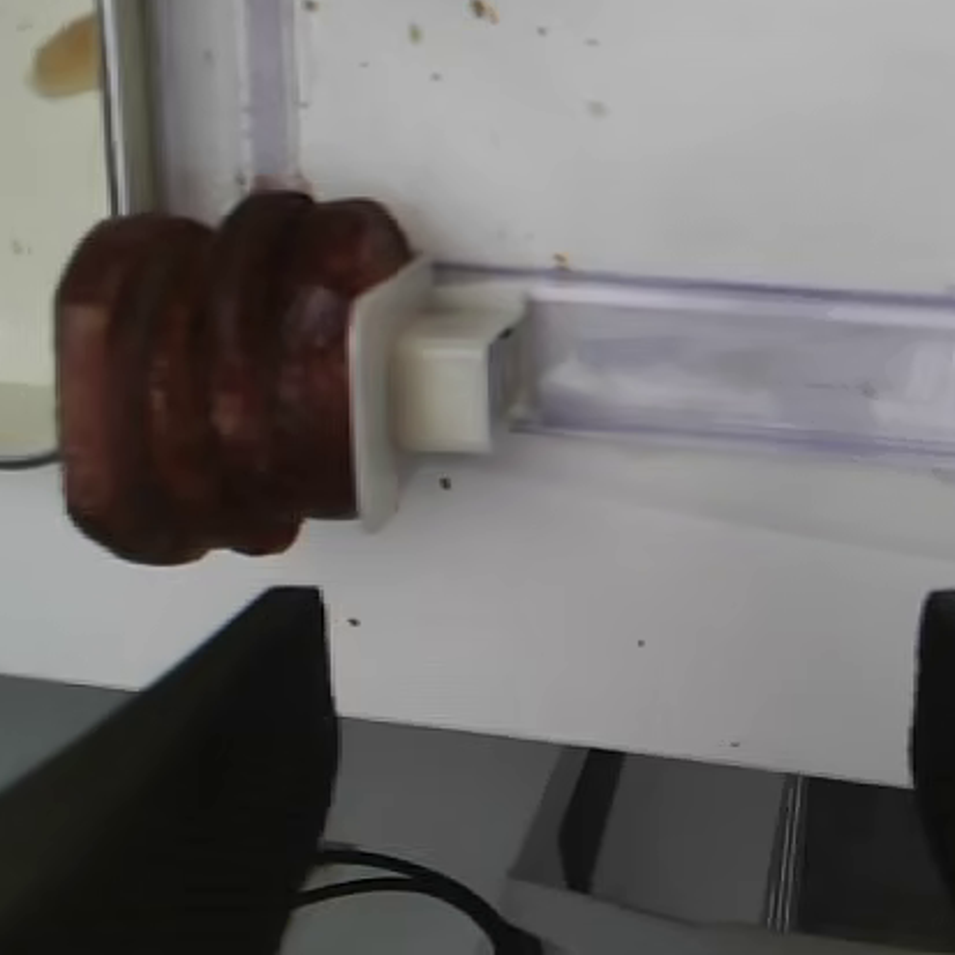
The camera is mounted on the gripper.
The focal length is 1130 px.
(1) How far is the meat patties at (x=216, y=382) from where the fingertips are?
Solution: I estimate 9.0 cm.
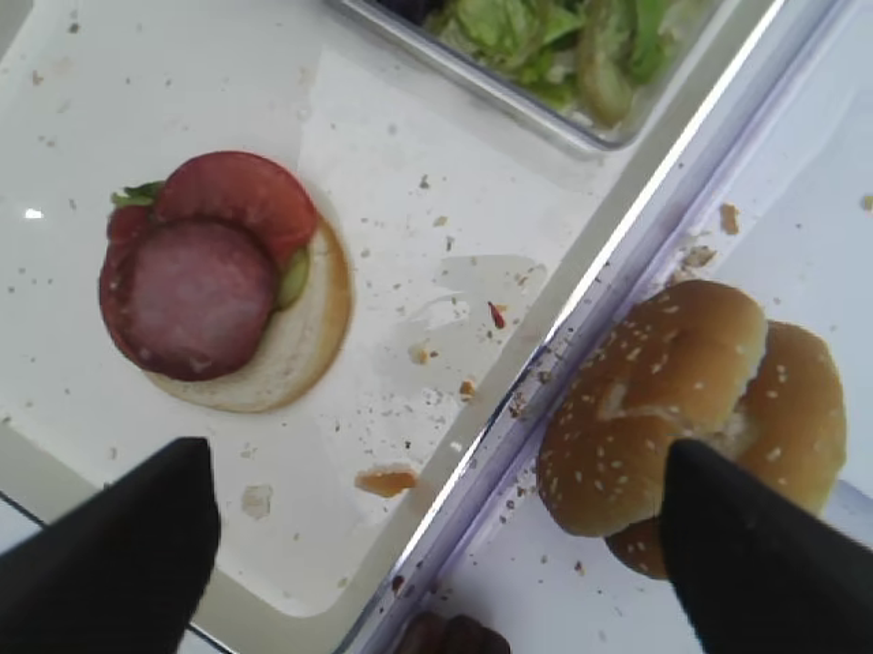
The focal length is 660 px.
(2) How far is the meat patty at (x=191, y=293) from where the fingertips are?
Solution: I estimate 14.5 cm.
